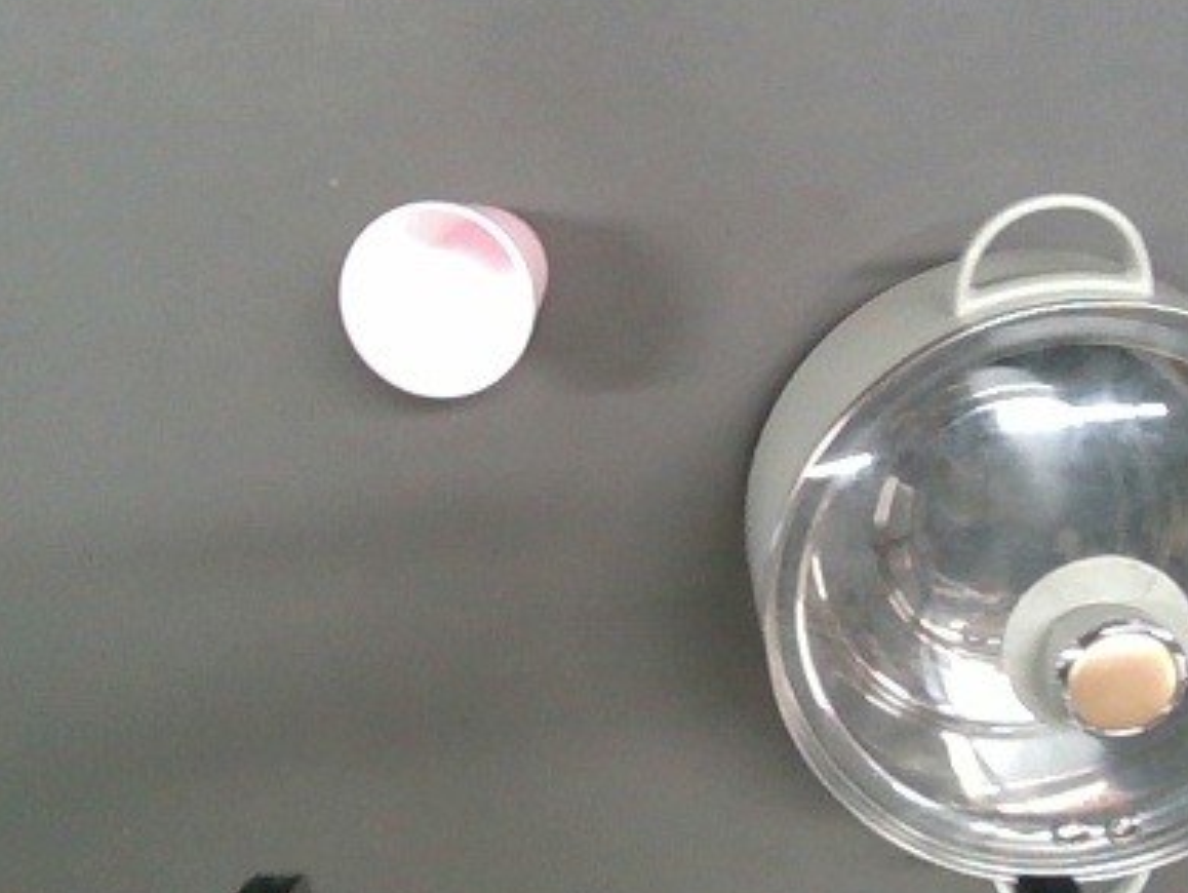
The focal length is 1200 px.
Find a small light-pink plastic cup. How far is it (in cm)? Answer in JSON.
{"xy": [441, 278], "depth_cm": 46.2}
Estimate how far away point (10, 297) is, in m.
0.55
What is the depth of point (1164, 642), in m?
0.40
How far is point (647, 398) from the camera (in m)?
0.57
